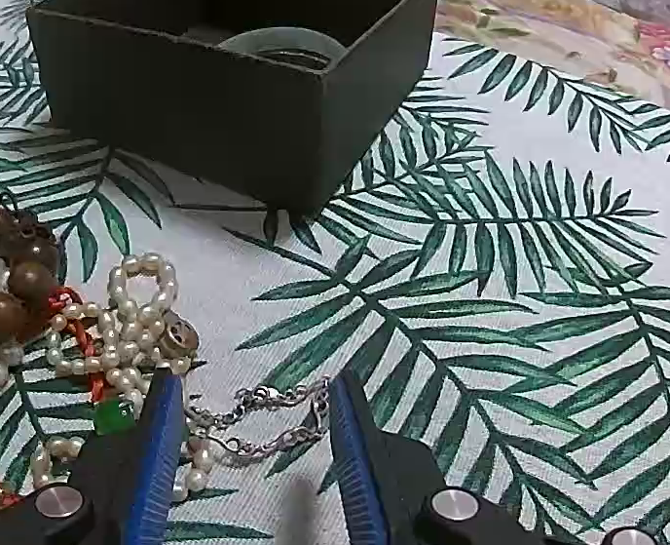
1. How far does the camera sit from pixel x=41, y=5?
19.6cm
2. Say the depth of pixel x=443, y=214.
21.1cm
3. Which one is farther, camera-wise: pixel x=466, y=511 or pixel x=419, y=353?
pixel x=419, y=353
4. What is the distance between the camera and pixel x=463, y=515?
7.8cm
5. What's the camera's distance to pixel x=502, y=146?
24.4cm
